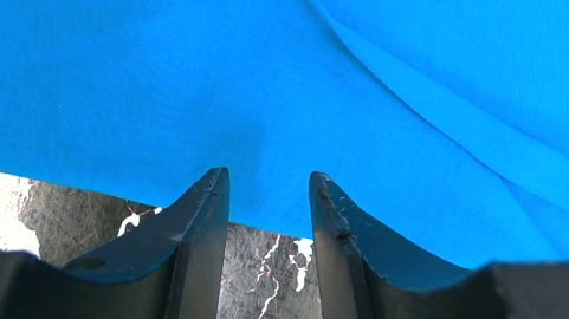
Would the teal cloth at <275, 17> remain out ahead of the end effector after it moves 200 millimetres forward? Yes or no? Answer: no
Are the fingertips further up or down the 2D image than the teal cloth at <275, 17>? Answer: down
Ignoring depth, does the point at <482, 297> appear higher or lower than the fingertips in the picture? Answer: lower
